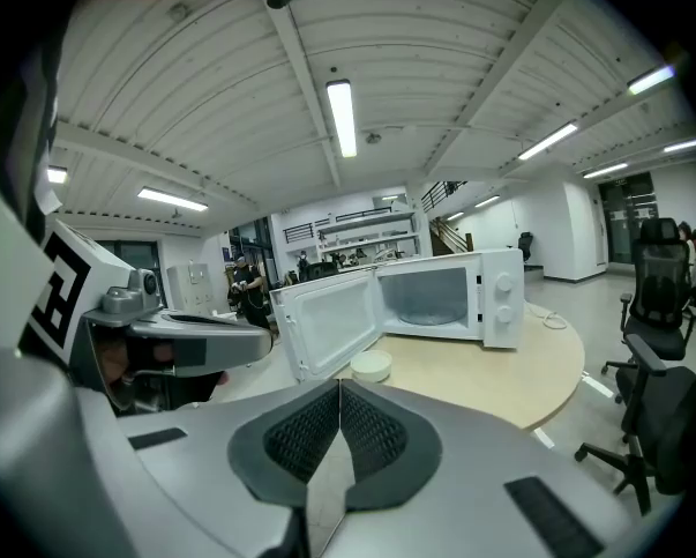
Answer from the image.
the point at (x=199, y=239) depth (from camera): 366 cm
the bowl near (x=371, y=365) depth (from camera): 39 cm
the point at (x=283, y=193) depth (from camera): 348 cm
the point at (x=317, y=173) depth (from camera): 305 cm
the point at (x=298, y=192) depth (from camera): 358 cm
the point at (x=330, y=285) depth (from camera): 45 cm
